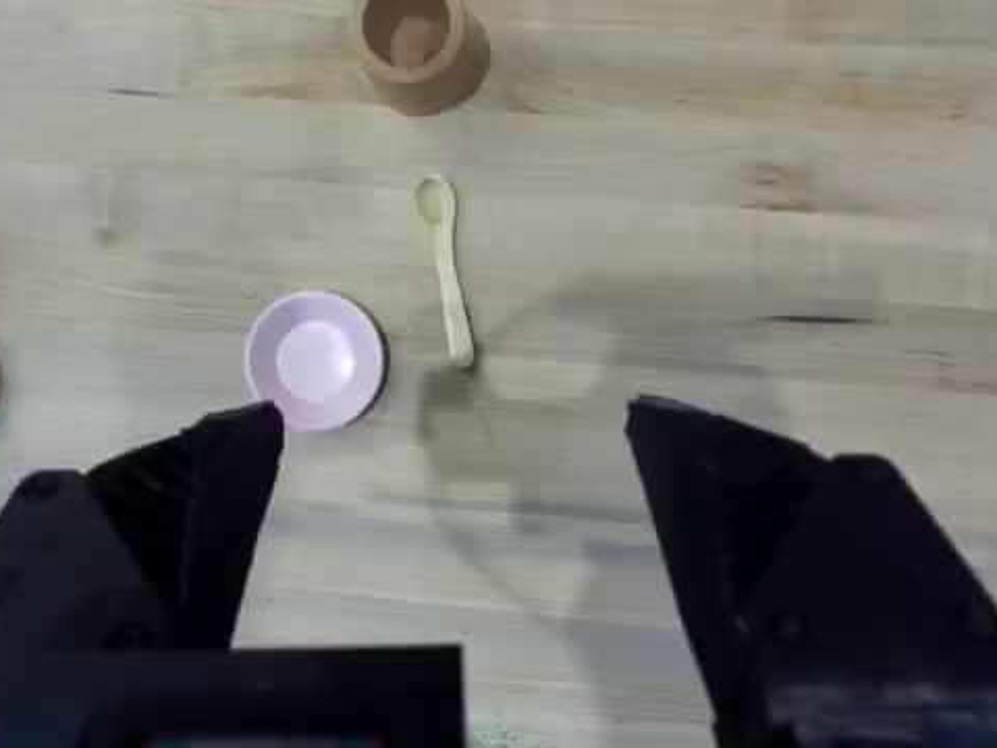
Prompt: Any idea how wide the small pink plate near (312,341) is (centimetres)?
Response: Around 7.8 cm

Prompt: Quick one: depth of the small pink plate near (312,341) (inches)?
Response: Around 17.1 in

